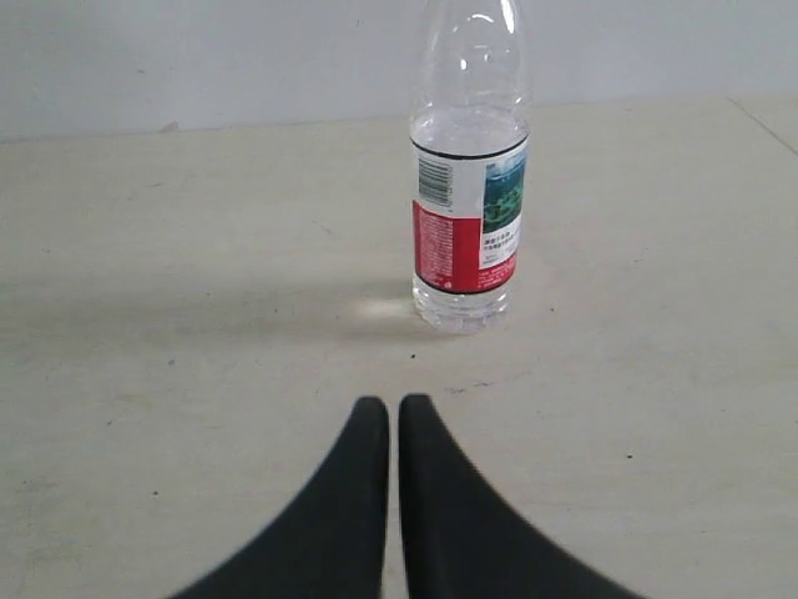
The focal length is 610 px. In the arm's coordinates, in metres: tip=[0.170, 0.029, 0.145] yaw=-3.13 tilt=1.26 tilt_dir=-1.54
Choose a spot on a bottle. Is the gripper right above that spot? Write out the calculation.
Bottle: pixel (470, 212)
Where the gripper would land: below the image
Gap right in the image ~ 0.037 m
Gap up in the image ~ 0.204 m
Image right, in the arm's axes = (cos(yaw), sin(yaw)) = (cos(-3.13), sin(-3.13)) = (-1.000, -0.012)
Image up, in the arm's axes = (-sin(yaw), cos(yaw)) = (0.012, -1.000)
Move = gap right * image right + gap up * image up = 0.037 * (-1.000, -0.012) + 0.204 * (0.012, -1.000) = (-0.035, -0.204) m
Target = tip + move = (0.170, 0.029) + (-0.035, -0.204) = (0.135, -0.175) m
Length of the move = sqrt((-0.035)**2 + (-0.204)**2) = 0.207 m
Lined up (within 0.02 m)? 0.207 >= 0.02, so no
